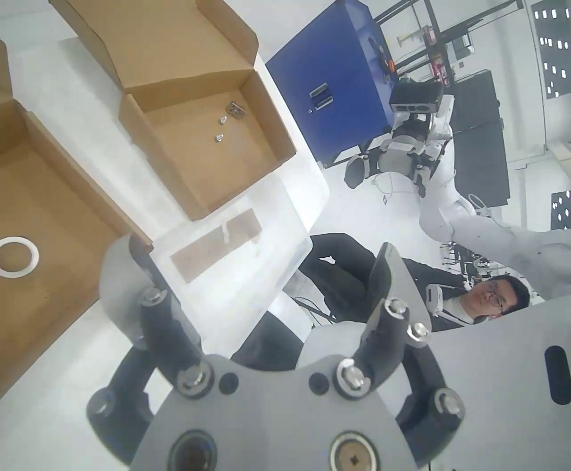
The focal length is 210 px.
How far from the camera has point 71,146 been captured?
290mm

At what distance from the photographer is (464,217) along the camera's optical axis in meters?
0.53

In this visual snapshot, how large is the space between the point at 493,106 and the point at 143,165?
5.63 m

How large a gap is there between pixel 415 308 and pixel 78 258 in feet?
1.26

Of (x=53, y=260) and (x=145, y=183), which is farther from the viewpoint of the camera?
(x=145, y=183)

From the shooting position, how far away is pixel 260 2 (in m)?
1.75

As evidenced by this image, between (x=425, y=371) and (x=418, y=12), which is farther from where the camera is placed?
(x=418, y=12)

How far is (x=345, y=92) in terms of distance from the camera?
3.525 feet

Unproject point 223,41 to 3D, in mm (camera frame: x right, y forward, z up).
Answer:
(-118, 449, 430)

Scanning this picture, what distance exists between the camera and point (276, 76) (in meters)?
1.21

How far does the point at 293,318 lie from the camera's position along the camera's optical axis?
1068mm

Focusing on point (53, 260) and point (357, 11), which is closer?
point (53, 260)

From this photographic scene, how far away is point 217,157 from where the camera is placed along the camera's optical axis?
45.8 centimetres

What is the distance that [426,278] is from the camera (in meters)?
1.06

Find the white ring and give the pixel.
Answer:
(18, 239)

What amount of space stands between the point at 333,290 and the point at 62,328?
1084 mm

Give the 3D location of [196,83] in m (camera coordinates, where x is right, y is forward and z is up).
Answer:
(-0.151, 0.393, 0.290)

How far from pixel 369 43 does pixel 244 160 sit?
1.09 metres
